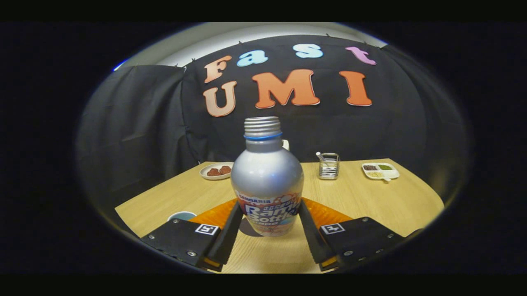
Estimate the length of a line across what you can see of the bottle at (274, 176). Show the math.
Physical span ≈ 6.1 cm
Endpoints: (231, 176), (303, 176)
Apparent span = 303 - 231 = 72 px
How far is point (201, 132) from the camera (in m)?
0.962
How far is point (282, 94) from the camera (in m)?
0.702
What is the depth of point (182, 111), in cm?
91.9
